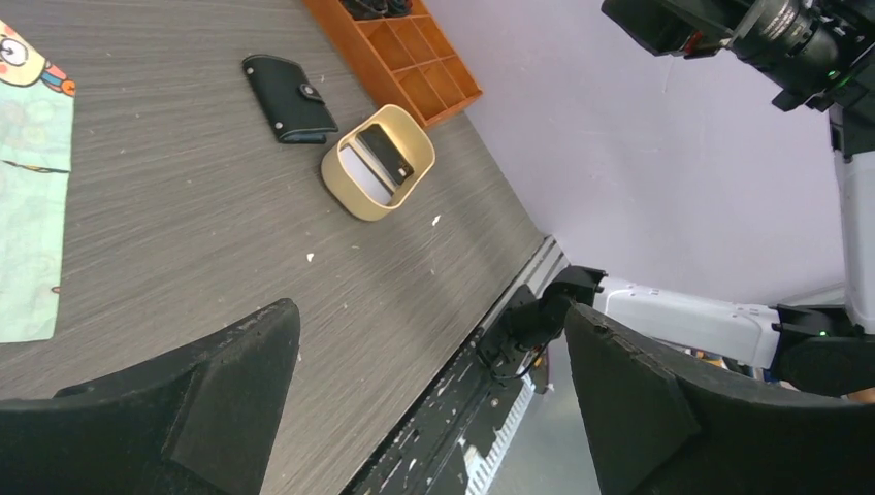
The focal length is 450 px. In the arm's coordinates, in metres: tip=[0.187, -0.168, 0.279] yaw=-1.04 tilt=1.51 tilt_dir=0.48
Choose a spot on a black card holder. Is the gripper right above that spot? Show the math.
Black card holder: at (301, 123)
Spot straight below the gripper: (163, 437)
Gap right in the picture ≈ 0.026 m
Gap up in the picture ≈ 0.334 m
Picture right, in the arm's axes = (cos(yaw), sin(yaw)) = (cos(-1.04), sin(-1.04)) = (0.506, -0.862)
Picture up, in the arm's axes = (-sin(yaw), cos(yaw)) = (0.862, 0.506)
Move = gap right × picture right + gap up × picture up = 0.026 × (0.506, -0.862) + 0.334 × (0.862, 0.506) = (0.301, 0.147) m
Target = tip + move = (0.187, -0.168) + (0.301, 0.147) = (0.488, -0.021) m
Length of the move = √(0.301² + 0.147²) = 0.335 m
Lined up (within 0.02 m)? 0.335 ≥ 0.02, so no
